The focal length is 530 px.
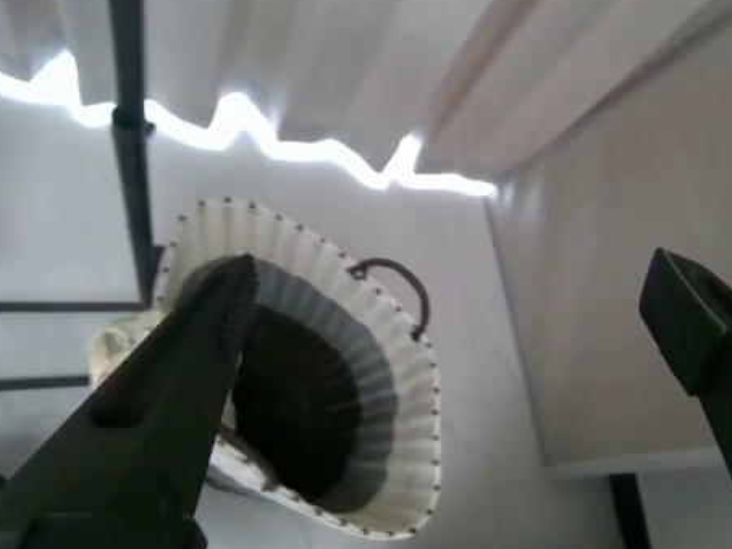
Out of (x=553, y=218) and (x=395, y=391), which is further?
(x=553, y=218)

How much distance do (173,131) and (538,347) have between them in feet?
3.422

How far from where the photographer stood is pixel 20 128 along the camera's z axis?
3.552 feet

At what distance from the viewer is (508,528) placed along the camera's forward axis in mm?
1247

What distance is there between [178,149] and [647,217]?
3.452ft

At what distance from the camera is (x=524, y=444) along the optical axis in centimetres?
134.7

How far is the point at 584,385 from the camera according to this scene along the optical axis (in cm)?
121.6

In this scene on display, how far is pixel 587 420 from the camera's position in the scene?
1200mm

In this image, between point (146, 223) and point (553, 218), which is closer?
point (146, 223)

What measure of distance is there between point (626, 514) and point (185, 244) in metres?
1.283

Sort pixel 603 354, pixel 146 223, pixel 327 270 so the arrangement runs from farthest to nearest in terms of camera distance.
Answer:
pixel 603 354, pixel 327 270, pixel 146 223

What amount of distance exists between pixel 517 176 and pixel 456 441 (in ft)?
2.504

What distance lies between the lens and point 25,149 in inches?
42.29

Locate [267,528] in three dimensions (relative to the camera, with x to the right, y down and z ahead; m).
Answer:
(-0.195, 0.504, 1.038)

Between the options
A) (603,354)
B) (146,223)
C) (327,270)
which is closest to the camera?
(146,223)

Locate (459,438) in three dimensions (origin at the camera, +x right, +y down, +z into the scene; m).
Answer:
(0.236, 0.414, 1.296)

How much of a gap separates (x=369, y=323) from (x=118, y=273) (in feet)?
1.814

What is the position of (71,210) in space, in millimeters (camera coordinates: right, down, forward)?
(-587, -128, 1084)

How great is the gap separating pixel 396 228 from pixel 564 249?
1.456ft

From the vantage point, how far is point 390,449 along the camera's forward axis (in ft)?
2.863

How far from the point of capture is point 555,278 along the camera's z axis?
52.12 inches

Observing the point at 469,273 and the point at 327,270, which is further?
the point at 469,273

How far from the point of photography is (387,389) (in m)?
0.922
